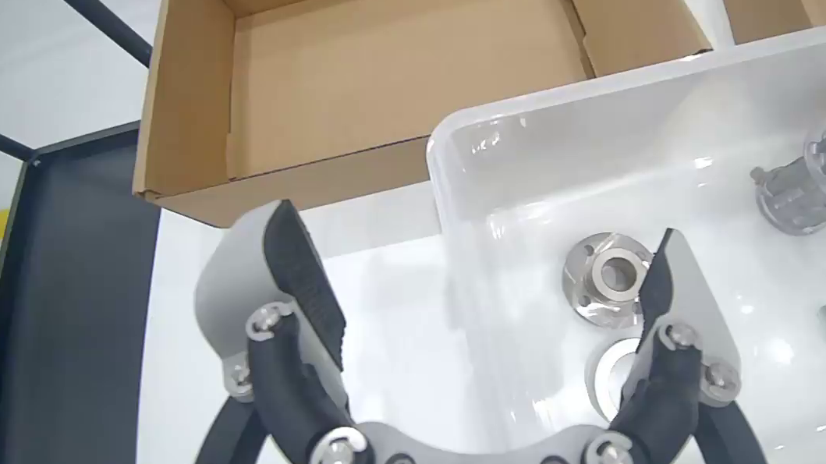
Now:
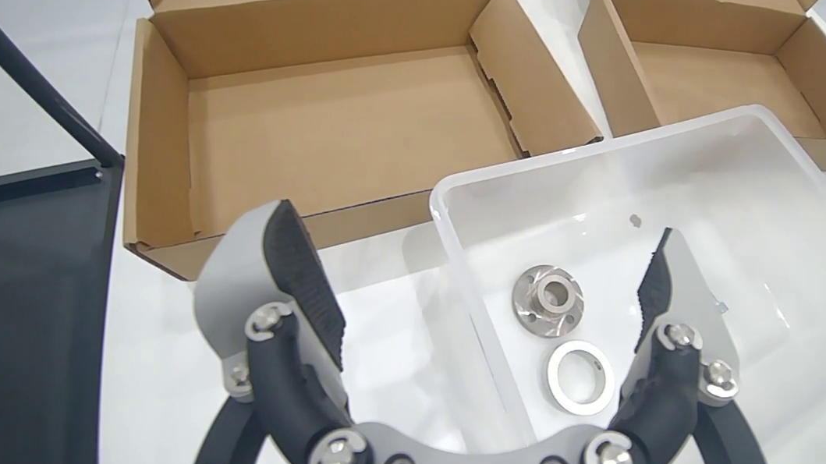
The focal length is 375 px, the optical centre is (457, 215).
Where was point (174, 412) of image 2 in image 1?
[204, 353]
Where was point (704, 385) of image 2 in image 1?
on the gripper
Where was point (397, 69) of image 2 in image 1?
out of view
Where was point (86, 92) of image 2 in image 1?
hidden
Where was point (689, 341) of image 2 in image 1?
on the gripper
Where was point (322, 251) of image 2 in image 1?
[348, 201]
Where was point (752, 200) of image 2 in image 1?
out of view
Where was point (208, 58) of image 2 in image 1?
out of view
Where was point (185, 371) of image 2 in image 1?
hidden
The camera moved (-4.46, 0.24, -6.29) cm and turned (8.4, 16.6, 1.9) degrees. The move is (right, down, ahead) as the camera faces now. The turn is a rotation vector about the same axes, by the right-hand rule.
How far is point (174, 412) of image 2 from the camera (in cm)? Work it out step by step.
In image 1: (204, 353)
Lens distortion: too large to triangulate
Depth ≈ 23.6 cm
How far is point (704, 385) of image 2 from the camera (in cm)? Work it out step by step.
In image 1: it moves with the camera, so can't triangulate
Depth ≈ 7.7 cm
